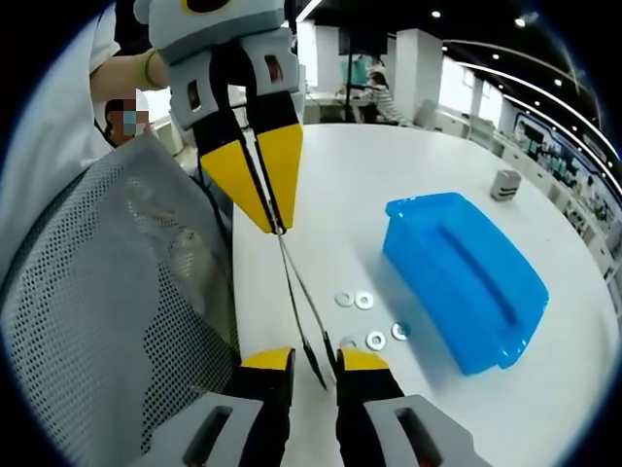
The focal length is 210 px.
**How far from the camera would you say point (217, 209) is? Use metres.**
The camera is separated from point (217, 209) by 0.220 metres.

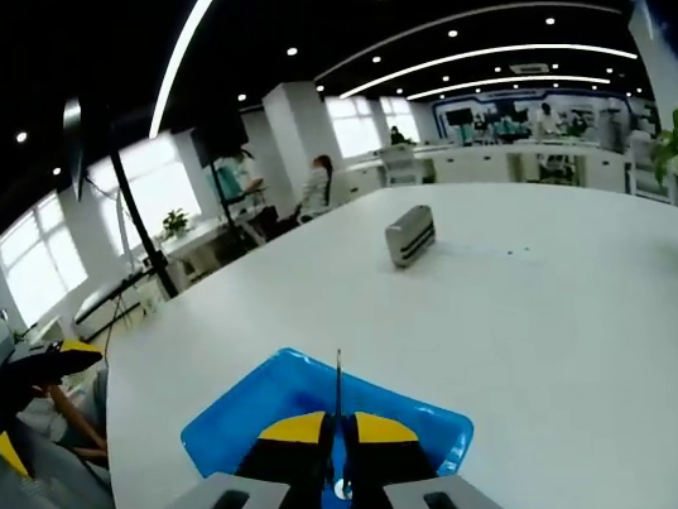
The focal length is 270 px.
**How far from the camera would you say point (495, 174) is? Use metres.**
The camera is separated from point (495, 174) by 2.078 metres.

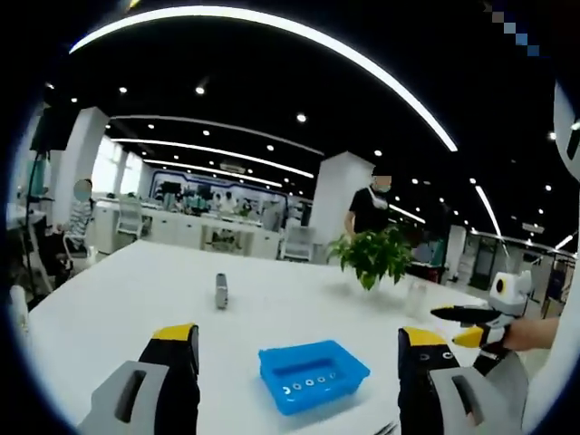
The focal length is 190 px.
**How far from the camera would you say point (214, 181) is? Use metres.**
The camera is separated from point (214, 181) by 4.929 metres.

